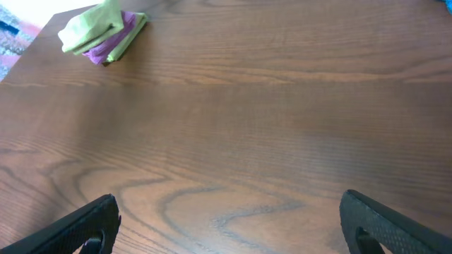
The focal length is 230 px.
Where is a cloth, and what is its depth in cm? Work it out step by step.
Pixel: (93, 25)
Edges: (63, 43), (120, 12)
Apparent size = sqrt((120 - 63)^2 + (43 - 12)^2) = 65 px
Real size ≈ 15.9 cm
Distance = focal length * real size / apparent size = 230 * 15.9 / 65 = 56.3 cm
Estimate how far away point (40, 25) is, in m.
1.014
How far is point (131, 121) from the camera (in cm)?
44.7
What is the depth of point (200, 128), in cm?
38.0
